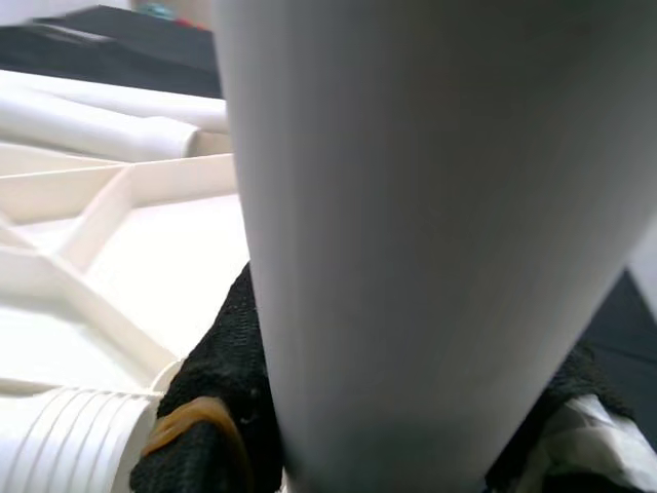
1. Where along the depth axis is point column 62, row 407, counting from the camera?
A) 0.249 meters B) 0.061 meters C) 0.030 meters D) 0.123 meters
D
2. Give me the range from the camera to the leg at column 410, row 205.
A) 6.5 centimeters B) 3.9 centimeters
B
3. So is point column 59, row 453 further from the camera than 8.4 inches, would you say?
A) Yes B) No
B
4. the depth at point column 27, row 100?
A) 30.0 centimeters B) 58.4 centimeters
A
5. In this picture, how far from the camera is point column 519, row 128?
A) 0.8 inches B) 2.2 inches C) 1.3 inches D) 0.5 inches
C
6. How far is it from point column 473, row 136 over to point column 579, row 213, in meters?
0.014 meters.
